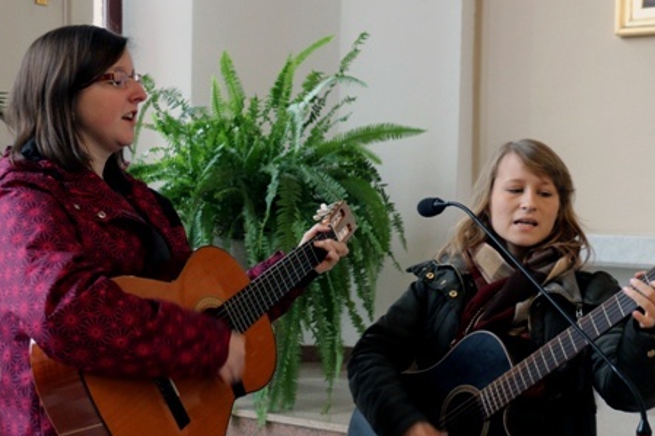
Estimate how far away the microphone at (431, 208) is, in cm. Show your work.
Opposite edges: (416, 206), (447, 206)
Real span across the line of sight ~ 5.2 cm
Span in pixels = 447 - 416 = 31 px
Focal length ~ 1090 px
Depth = focal length * real span / span in pixels = 1090 * 5.2 / 31 = 182.8 cm
